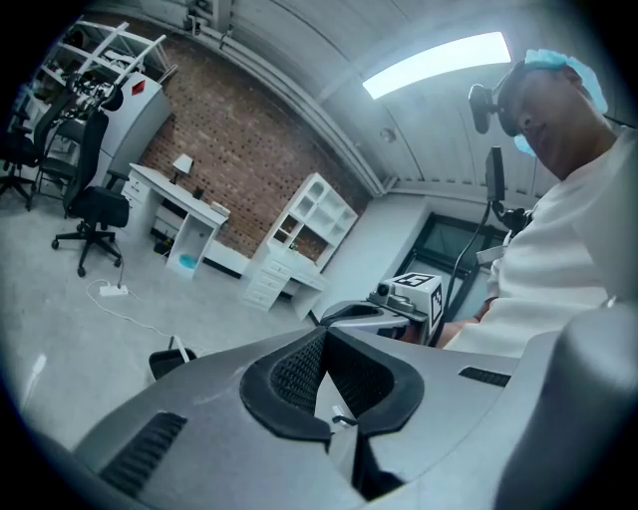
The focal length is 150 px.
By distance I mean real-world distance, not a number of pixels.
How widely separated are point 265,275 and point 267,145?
1.637 metres

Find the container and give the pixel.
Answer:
(170, 360)

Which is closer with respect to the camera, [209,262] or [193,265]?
[193,265]

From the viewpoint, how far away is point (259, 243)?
2.055 m

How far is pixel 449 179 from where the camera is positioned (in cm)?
152.1

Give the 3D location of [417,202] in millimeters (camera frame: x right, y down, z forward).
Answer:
(1381, -744, 1934)

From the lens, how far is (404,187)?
6.958ft

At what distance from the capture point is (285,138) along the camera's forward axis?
1699 mm

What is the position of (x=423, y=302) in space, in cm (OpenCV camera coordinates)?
(13.0, 6.3, 16.9)

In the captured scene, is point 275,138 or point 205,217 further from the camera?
point 275,138

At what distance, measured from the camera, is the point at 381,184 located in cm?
212.8

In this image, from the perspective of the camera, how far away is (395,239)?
194.9 centimetres

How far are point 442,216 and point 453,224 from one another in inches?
8.45

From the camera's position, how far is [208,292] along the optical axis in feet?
4.367

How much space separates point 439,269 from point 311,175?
2081mm

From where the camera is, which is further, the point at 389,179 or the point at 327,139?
the point at 389,179

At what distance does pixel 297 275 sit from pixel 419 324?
1700 millimetres

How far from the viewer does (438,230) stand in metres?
1.925
